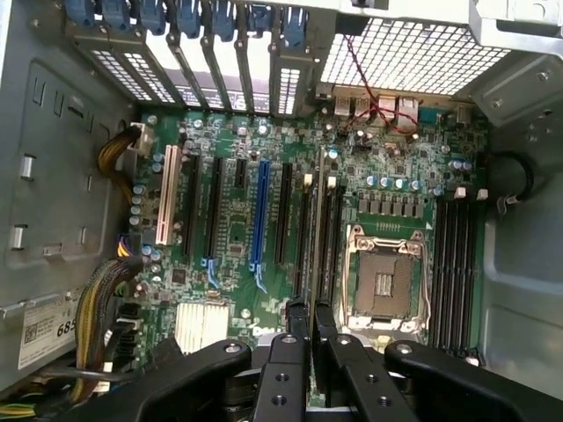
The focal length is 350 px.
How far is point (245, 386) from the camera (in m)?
0.10
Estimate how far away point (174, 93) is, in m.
0.28
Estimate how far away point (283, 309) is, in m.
0.31
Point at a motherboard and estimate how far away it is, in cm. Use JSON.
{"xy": [259, 211], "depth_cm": 30.1}
